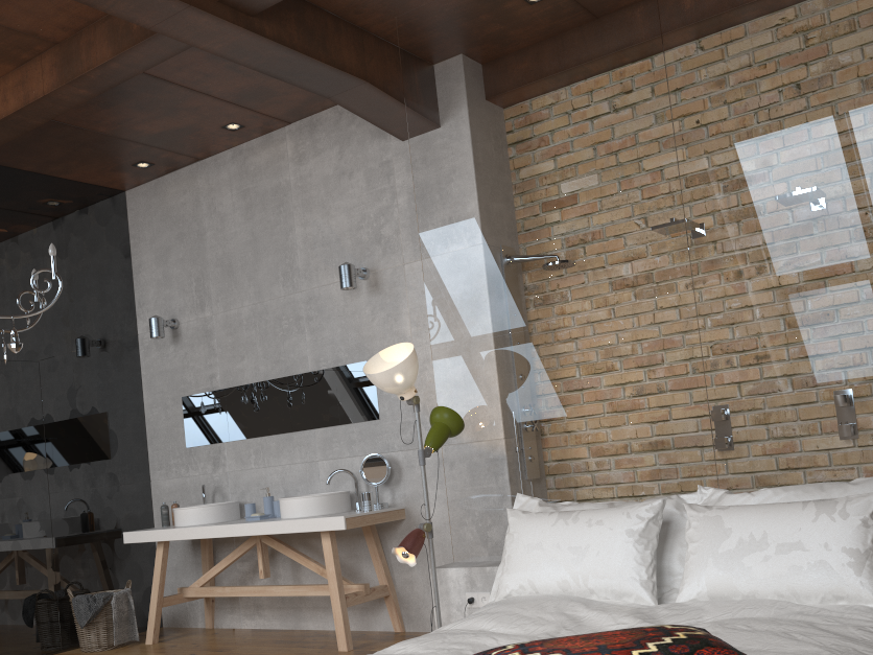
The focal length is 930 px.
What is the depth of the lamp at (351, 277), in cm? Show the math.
Opposite edges: (339, 276), (368, 276)
Actual span ≈ 18.2 cm
Span in the image = 368 - 339 = 29 px
Depth = focal length · actual span / span in the image = 930 · 18.2 / 29 = 583.7 cm
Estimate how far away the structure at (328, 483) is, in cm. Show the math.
Opposite edges: (327, 477), (361, 509)
Actual span ≈ 28.8 cm
Span in the image = √((361 - 327)² + (509 - 477)²) = 47 px
Depth = focal length · actual span / span in the image = 930 · 28.8 / 47 = 569.9 cm
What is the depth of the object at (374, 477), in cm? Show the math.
Opposite edges: (390, 464), (375, 509)
Actual span ≈ 28.9 cm
Span in the image = √((390 - 375)² + (509 - 464)²) = 47 px
Depth = focal length · actual span / span in the image = 930 · 28.9 / 47 = 571.9 cm
